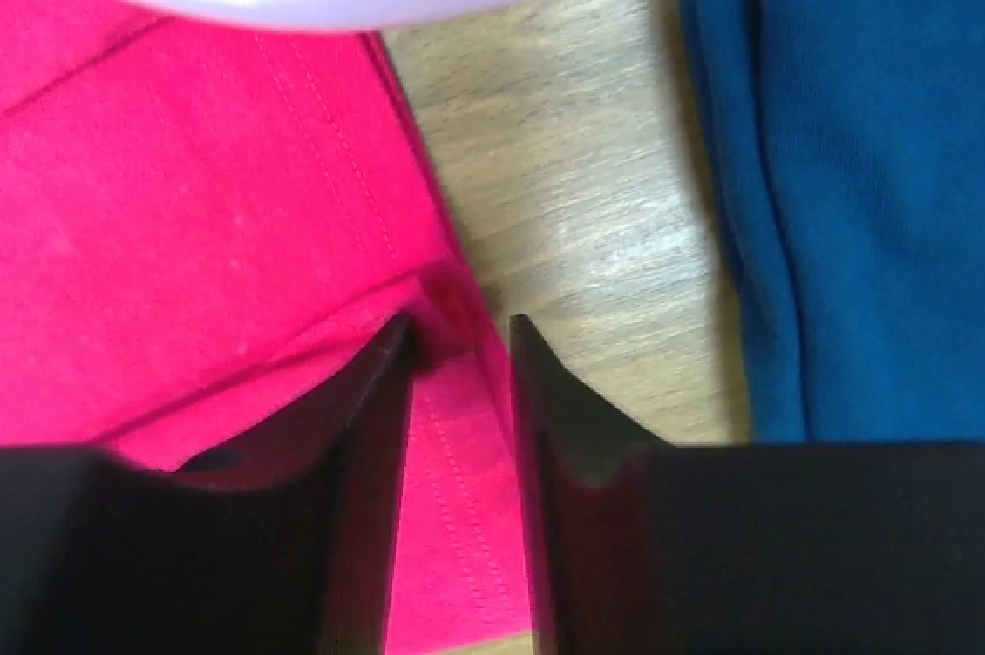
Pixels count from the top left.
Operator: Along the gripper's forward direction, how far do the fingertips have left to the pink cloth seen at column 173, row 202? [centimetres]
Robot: Roughly 2.3 centimetres ahead of the tips.
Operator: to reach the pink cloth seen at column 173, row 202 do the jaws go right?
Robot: no
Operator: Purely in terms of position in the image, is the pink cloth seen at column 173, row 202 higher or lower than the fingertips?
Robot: The pink cloth seen at column 173, row 202 is higher in the image.
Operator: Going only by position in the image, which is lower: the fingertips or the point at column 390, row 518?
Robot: In the image, the point at column 390, row 518 appears lower than the fingertips.
